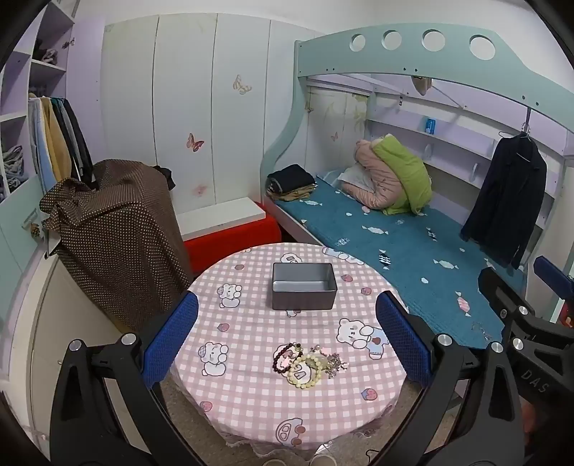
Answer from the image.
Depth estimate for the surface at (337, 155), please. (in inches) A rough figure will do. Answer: I'd say 78 inches.
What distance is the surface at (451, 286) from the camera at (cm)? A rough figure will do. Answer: About 87 centimetres from the camera.
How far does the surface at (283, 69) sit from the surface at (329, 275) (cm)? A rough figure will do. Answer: Around 152 centimetres, point to point.
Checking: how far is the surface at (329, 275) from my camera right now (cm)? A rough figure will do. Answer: 54 centimetres.
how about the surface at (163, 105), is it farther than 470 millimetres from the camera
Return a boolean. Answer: True
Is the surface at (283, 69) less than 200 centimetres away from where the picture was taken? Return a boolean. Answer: True
